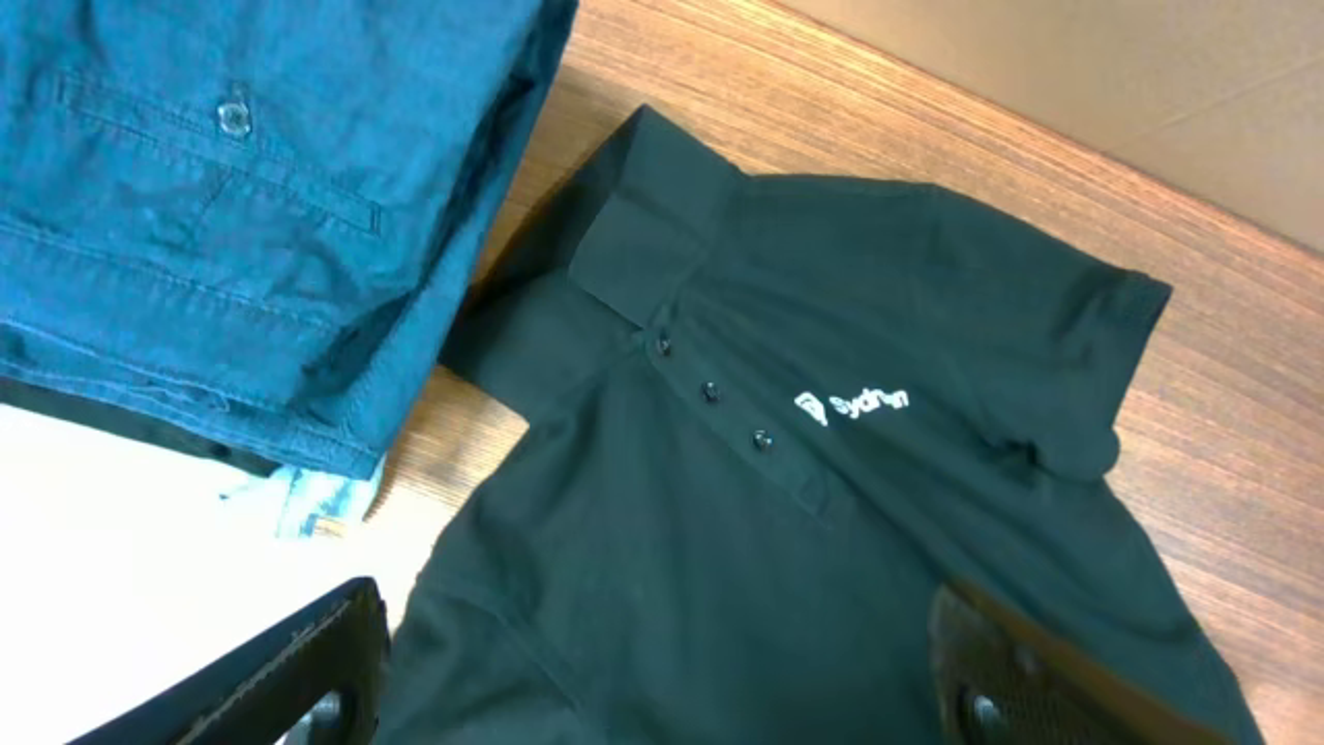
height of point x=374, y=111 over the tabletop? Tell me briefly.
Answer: It's 94 mm up.
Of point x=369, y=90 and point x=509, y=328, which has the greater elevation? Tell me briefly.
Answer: It's point x=369, y=90.
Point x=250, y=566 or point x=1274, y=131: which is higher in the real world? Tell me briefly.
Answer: It's point x=1274, y=131.
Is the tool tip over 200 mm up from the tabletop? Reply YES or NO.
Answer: YES
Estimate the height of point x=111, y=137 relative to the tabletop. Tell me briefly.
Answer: Its height is 68 mm.
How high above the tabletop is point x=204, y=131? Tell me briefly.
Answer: Its height is 72 mm.
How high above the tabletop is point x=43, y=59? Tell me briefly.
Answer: It's 79 mm up.
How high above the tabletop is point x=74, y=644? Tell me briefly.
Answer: It's 0 mm up.
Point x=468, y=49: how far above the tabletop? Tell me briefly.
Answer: It's 110 mm up.
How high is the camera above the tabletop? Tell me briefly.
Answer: The camera is at 371 mm.
